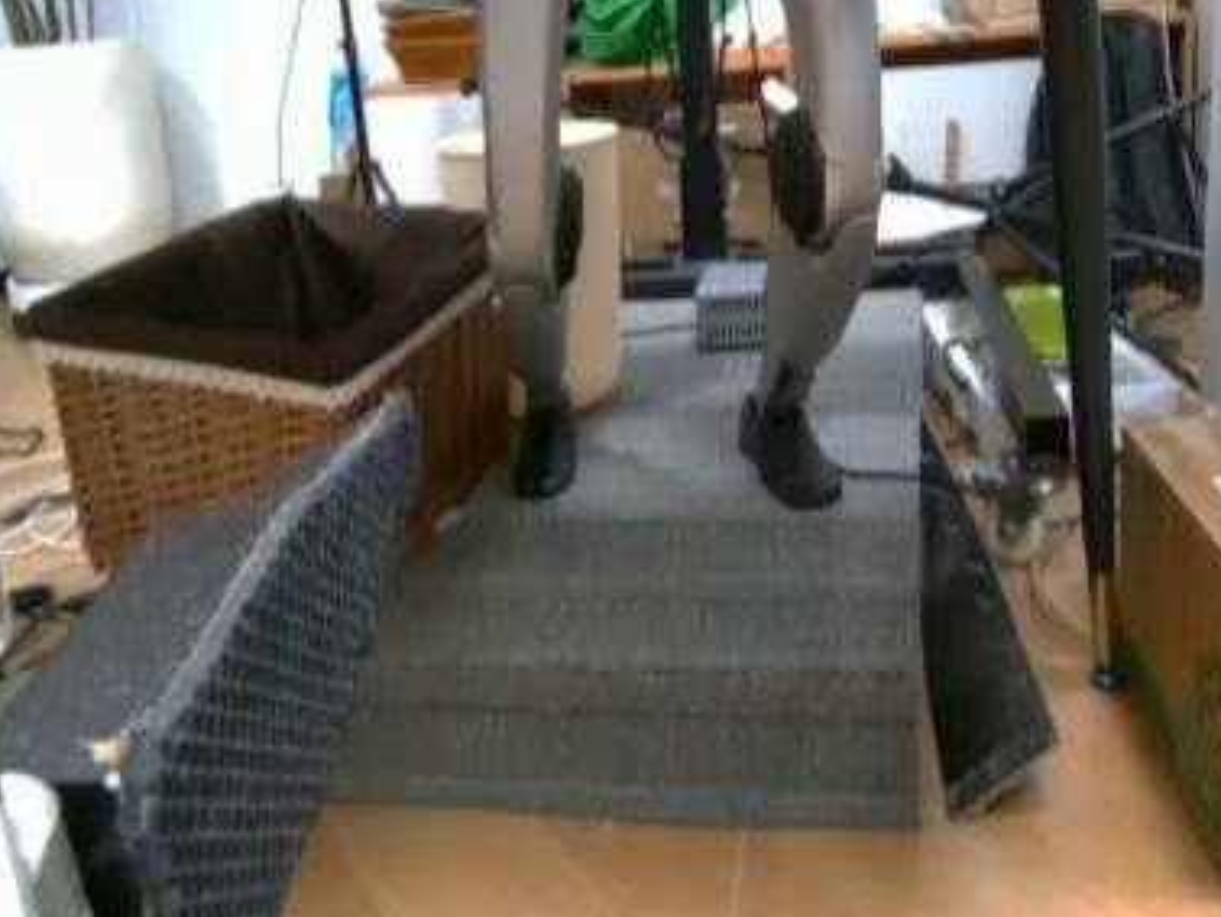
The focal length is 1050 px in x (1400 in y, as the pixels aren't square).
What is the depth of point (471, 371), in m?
1.20
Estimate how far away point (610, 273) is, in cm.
142.5
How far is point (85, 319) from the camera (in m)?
0.97
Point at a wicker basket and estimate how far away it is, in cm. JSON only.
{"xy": [166, 435], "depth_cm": 97.5}
